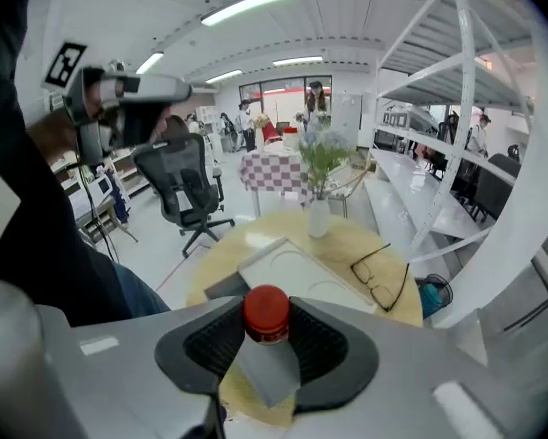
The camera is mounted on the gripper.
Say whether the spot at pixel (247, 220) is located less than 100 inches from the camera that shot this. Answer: Yes
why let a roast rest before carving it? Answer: So it keeps more of its juices
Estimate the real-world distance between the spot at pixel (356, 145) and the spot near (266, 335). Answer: 220.7 inches
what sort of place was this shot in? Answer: It looks like a bright indoor lab or workshop with office chairs and metal shelving.
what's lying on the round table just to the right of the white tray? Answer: A pair of dark-framed glasses is lying there.
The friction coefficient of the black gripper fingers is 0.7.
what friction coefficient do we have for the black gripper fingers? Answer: 0.7
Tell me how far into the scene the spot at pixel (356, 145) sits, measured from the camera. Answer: 170.1 inches
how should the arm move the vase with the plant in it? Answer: Grip it gently and keep it upright
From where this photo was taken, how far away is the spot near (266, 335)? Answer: 3.3 inches
